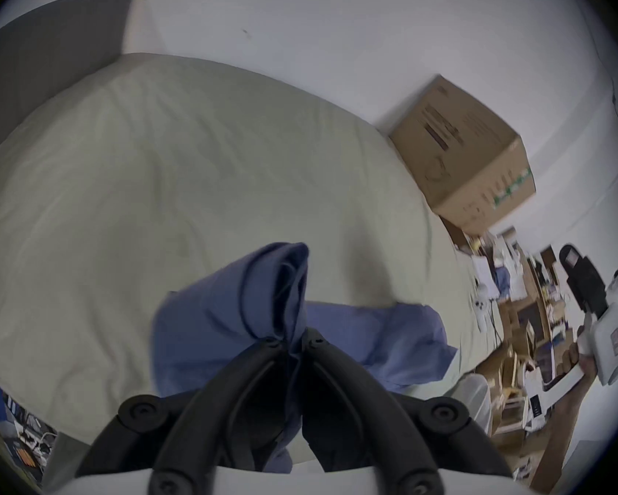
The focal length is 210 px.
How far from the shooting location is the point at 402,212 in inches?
23.07

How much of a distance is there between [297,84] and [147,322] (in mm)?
1071

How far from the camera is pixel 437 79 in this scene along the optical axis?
2.400 ft

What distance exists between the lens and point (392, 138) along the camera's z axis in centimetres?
103.6

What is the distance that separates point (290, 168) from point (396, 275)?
323 millimetres

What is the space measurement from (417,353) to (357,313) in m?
0.136

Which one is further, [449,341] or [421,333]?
[449,341]

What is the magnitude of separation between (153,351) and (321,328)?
21.3cm

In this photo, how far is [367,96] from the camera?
2.862 feet

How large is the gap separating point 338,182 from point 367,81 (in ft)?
2.511

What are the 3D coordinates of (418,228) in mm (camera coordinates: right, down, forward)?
(343, -57, 597)

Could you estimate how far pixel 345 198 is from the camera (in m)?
0.467

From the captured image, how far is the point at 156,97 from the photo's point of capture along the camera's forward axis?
348 millimetres

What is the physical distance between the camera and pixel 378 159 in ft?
2.404

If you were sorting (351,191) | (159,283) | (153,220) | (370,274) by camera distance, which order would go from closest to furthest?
1. (159,283)
2. (153,220)
3. (370,274)
4. (351,191)

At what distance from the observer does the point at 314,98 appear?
803 mm

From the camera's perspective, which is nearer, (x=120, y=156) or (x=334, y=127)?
(x=120, y=156)

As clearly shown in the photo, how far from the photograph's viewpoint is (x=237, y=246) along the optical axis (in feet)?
0.920

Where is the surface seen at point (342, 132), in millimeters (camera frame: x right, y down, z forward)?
(133, -427, 700)

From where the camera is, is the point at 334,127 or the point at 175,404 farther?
the point at 334,127

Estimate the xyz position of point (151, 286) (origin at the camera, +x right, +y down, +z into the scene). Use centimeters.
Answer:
(-18.3, 4.8, 19.7)

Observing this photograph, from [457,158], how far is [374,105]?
1.755ft

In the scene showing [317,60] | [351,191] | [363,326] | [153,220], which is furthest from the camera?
[317,60]
